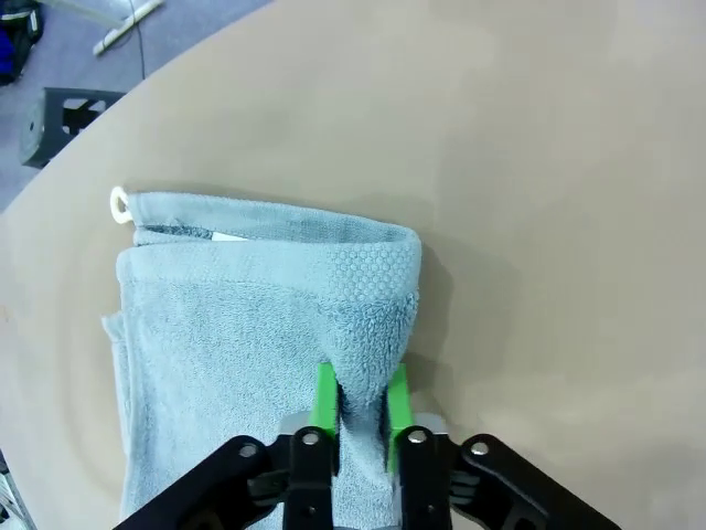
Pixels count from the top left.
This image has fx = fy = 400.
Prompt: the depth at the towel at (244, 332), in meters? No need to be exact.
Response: 0.16 m

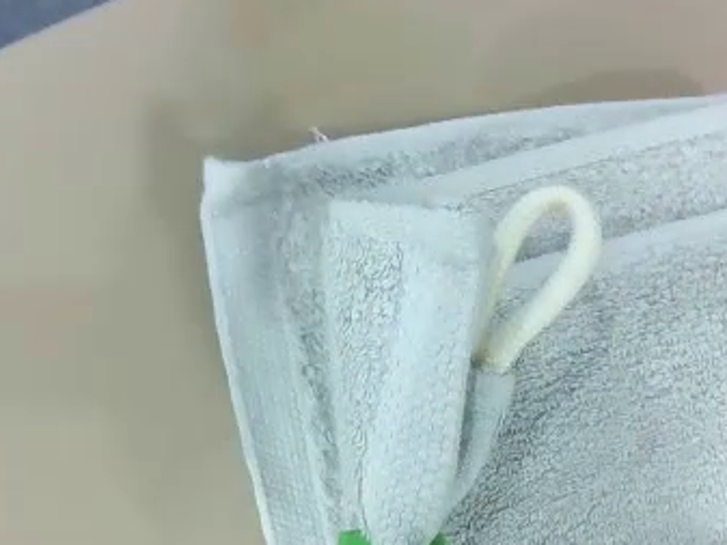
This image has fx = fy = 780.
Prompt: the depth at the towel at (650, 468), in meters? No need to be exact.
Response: 0.18 m

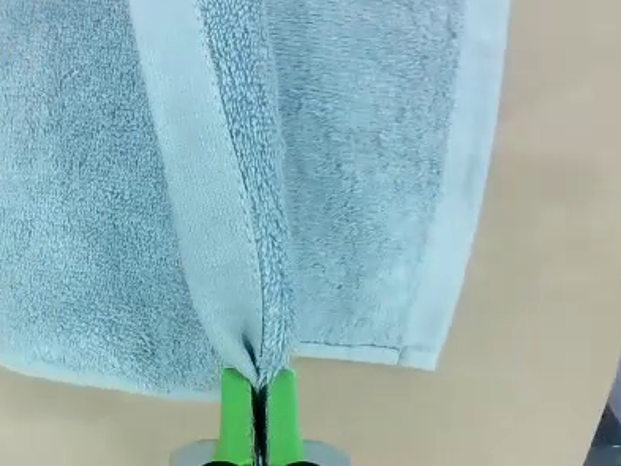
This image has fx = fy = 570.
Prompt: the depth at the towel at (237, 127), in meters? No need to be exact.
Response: 0.14 m

